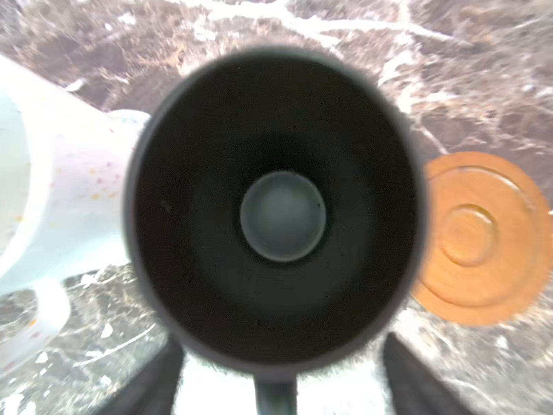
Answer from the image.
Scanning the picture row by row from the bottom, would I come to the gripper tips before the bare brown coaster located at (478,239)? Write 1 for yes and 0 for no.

1.

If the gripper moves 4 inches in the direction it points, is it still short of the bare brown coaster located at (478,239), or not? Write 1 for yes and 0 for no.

0

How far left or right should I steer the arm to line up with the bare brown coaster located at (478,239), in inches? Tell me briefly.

5 inches right, approximately.

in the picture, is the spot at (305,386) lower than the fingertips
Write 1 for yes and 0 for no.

1.

